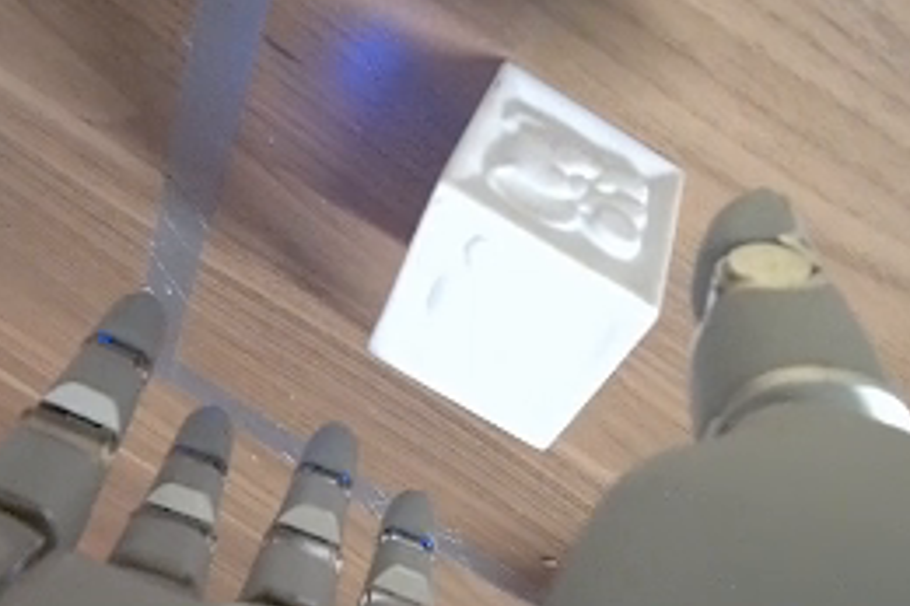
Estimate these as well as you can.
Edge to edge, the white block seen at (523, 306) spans 5.2 cm.
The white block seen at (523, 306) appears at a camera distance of 17.3 cm.
